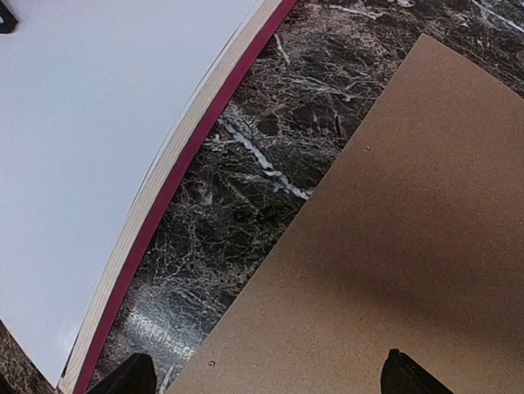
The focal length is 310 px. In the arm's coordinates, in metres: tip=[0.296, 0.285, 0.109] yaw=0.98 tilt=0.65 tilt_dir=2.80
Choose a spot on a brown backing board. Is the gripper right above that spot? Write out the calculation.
Brown backing board: at (422, 250)
Spot straight below the gripper: (296, 327)
Offset right in the picture: about 0.081 m
Offset up in the picture: about 0.046 m
Picture right, in the arm's axes = (cos(yaw), sin(yaw)) = (cos(0.98), sin(0.98)) = (0.557, 0.830)
Picture up, in the arm's axes = (-sin(yaw), cos(yaw)) = (-0.830, 0.557)
Move = offset right * picture right + offset up * picture up = 0.081 * (0.557, 0.830) + 0.046 * (-0.830, 0.557) = (0.007, 0.093) m
New position = tip + move = (0.296, 0.285) + (0.007, 0.093) = (0.303, 0.378) m
Length of the move = sqrt(0.007^2 + 0.093^2) = 0.093 m
Lined up (within 0.02 m)? 0.093 >= 0.02, so no
